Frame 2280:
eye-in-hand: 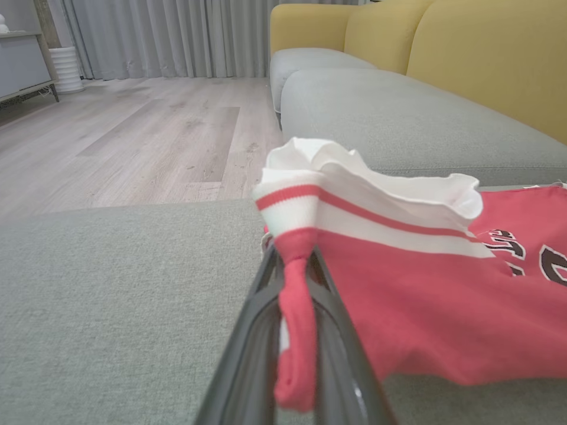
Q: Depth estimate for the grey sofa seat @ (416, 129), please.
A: 57 cm
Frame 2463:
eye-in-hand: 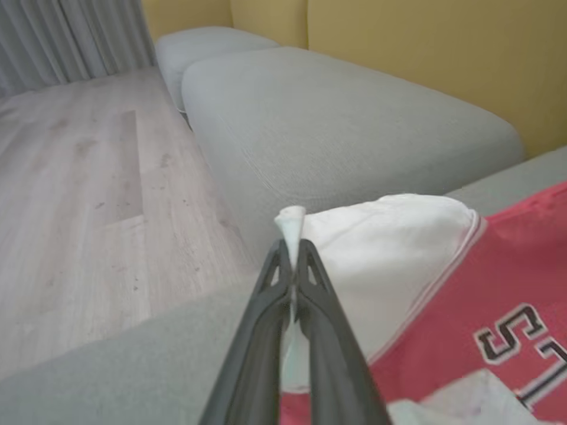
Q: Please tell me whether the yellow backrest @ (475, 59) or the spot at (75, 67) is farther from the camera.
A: The spot at (75, 67)
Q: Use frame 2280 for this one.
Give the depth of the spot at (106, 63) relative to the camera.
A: 310 cm
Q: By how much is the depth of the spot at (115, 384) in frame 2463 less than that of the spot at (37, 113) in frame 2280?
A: 179 cm
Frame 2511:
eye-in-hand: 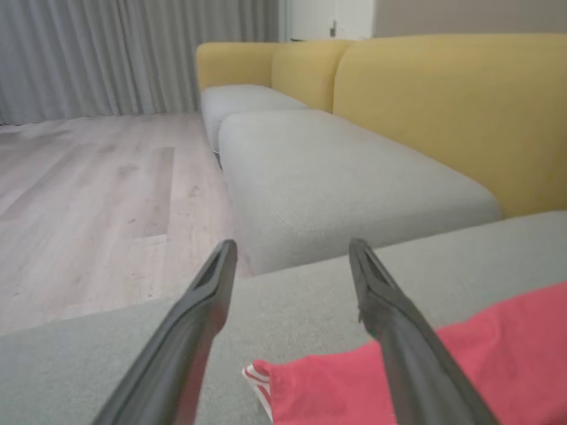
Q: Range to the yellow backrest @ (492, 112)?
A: 70 cm
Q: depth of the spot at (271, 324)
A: 29 cm
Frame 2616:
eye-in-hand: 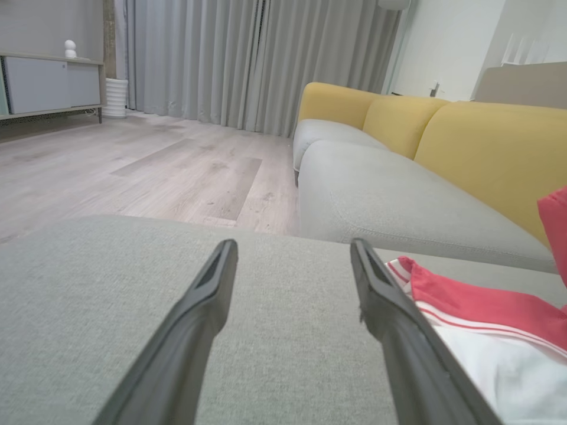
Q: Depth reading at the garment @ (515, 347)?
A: 22 cm
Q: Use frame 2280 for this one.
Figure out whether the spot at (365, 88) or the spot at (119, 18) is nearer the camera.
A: The spot at (365, 88)
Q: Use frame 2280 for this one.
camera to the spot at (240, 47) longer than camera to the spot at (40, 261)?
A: Yes
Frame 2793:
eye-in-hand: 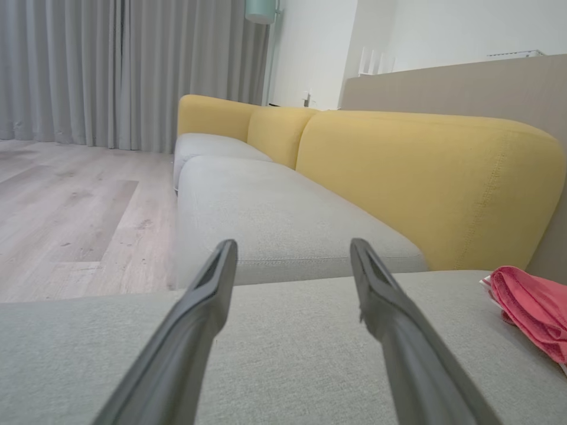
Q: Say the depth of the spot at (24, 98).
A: 279 cm
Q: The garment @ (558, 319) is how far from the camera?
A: 28 cm
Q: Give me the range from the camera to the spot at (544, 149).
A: 63 cm
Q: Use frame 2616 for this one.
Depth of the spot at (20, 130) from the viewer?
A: 194 cm
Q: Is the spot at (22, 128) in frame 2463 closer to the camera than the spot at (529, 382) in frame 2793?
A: No
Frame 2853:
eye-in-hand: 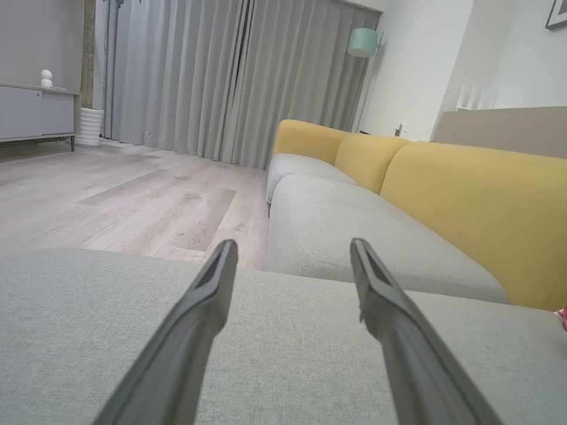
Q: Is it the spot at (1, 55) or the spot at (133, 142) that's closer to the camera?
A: The spot at (1, 55)
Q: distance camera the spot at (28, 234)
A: 110 cm
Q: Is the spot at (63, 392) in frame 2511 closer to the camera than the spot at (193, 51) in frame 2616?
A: Yes
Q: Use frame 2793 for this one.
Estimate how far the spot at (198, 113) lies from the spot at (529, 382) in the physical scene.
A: 270 cm
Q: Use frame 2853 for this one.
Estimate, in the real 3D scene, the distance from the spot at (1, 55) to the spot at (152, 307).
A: 279 cm
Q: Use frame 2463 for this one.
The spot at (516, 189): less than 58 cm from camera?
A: Yes
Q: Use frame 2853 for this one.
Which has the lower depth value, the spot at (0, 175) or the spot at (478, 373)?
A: The spot at (478, 373)
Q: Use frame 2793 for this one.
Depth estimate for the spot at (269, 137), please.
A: 204 cm
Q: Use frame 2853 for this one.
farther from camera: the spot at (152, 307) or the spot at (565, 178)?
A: The spot at (565, 178)
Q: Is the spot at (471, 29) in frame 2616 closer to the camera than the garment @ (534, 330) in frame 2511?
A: No
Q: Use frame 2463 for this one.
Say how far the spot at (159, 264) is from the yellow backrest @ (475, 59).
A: 94 cm
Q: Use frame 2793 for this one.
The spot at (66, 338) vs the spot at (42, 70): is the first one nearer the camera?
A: Yes
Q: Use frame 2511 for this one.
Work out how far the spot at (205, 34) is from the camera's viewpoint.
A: 302 cm
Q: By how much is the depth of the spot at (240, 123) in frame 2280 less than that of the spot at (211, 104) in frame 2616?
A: 171 cm
